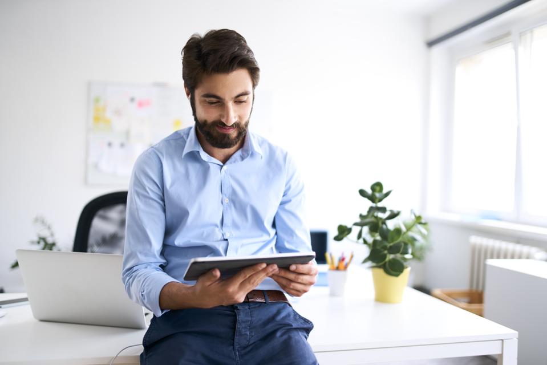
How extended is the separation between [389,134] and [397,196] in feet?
1.99

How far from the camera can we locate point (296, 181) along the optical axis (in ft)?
4.86

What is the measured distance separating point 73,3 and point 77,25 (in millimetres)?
178

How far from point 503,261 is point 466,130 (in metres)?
2.33

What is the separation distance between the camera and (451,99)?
4.25 meters

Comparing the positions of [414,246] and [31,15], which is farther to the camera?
[31,15]

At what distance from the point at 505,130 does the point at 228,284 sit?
3289 millimetres

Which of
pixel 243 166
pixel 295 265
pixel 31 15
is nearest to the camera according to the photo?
pixel 295 265

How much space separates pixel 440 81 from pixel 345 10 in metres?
1.13

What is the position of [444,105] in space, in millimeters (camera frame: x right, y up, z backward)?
(1648, 745, -4312)

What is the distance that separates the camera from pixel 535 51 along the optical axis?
329 cm

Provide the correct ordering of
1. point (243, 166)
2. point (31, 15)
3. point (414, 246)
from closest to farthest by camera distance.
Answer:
point (243, 166), point (414, 246), point (31, 15)

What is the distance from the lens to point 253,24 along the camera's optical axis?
13.0 feet

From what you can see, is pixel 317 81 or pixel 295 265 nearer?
pixel 295 265

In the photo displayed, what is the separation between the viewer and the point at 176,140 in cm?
137

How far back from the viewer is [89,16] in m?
3.71

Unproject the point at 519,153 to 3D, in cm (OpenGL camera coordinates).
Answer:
(183, 21, -333)

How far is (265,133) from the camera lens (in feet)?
13.2

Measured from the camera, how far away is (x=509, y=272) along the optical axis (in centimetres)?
183

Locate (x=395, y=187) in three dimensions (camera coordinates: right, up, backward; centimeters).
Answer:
(118, -5, -432)

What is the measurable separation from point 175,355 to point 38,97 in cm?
331

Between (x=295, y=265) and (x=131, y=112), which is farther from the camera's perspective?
(x=131, y=112)

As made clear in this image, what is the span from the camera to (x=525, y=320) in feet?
5.74
